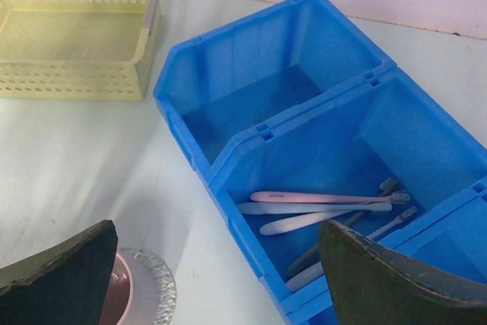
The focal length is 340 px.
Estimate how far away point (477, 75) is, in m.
0.503
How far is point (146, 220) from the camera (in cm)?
41.5
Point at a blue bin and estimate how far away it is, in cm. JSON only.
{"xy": [292, 54], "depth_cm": 49.0}
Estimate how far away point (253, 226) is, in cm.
40.5
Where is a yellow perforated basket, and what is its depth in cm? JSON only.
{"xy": [59, 46], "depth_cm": 54.5}
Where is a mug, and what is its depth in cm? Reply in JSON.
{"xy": [133, 296], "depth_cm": 29.4}
